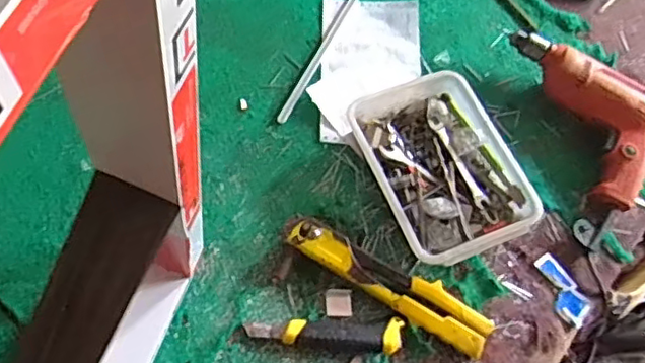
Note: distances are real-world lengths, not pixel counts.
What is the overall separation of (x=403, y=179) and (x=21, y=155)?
46.7 centimetres

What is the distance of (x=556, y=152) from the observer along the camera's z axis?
2.849ft

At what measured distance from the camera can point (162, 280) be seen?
2.255ft

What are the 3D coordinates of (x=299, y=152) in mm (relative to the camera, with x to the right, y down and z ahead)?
(-31, -39, 806)

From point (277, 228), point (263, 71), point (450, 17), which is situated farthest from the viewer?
point (450, 17)

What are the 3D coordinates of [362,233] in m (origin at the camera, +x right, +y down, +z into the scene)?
(0.046, 0.061, 0.779)

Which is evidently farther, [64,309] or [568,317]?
[568,317]

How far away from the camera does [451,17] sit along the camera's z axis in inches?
36.56

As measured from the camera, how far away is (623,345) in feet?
4.699

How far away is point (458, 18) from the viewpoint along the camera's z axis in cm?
93.3

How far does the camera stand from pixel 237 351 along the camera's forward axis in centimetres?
70.3

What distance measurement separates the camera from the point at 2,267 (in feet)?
2.288

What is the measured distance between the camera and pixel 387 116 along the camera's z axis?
2.703 ft

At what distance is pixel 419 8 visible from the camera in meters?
0.910

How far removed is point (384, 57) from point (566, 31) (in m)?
0.289

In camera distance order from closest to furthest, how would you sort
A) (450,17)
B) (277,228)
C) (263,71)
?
(277,228) < (263,71) < (450,17)

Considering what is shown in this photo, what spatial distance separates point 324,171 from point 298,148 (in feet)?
0.147

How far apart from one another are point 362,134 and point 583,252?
30.4cm

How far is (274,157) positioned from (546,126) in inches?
14.67

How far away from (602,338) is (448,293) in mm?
833

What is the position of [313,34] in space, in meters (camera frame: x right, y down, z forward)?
(-0.013, -0.208, 0.875)

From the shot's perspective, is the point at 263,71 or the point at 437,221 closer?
the point at 437,221
